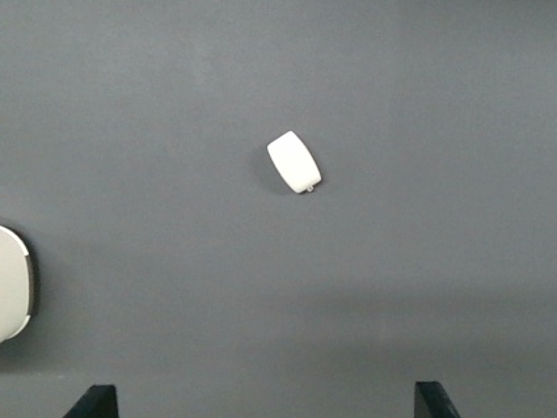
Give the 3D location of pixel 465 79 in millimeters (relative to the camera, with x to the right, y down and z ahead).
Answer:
(208, -144, 558)

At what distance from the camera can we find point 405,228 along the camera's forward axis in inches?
22.72

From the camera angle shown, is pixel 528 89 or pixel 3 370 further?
pixel 3 370

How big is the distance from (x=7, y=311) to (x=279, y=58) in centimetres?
39.2

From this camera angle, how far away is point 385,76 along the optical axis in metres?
0.560

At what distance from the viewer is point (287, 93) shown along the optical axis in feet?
1.855

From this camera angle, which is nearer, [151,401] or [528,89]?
[528,89]

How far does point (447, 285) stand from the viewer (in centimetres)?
58.2

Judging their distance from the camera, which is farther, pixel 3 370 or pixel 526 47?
pixel 3 370

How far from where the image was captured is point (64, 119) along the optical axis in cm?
57.4

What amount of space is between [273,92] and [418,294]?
0.934ft

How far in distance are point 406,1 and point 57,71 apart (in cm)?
38.9

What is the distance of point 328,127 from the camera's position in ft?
1.864

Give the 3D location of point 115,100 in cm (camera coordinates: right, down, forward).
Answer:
(-17.9, -12.0, 57.1)

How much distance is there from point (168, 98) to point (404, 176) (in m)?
0.277

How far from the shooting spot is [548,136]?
562mm

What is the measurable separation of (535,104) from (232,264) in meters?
0.387

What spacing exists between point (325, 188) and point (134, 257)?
0.765 feet

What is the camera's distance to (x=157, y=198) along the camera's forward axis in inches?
22.88

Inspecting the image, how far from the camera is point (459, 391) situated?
59.5 cm

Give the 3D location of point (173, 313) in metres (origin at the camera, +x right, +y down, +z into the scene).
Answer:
(-0.122, 0.123, 0.595)
